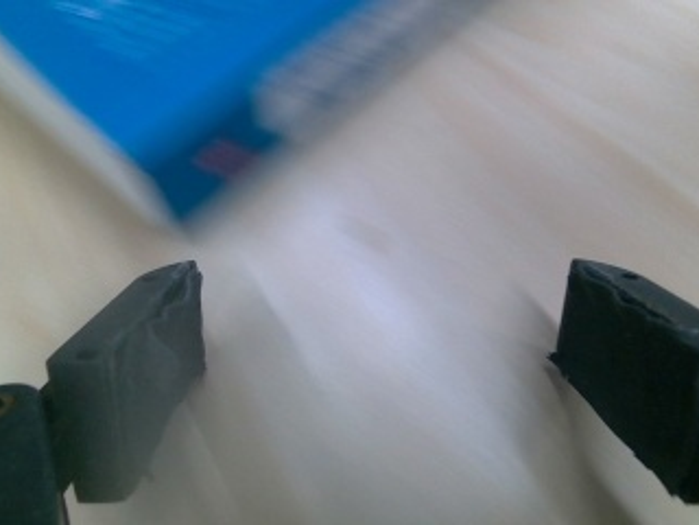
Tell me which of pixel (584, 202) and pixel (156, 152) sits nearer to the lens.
pixel (156, 152)

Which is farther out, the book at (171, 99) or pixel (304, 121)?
pixel (304, 121)

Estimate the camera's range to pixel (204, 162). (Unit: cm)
10.8 cm

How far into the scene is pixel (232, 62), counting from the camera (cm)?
10.3 cm

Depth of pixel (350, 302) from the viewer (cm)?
11.0 cm

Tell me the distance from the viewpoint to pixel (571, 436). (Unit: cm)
9.6 cm

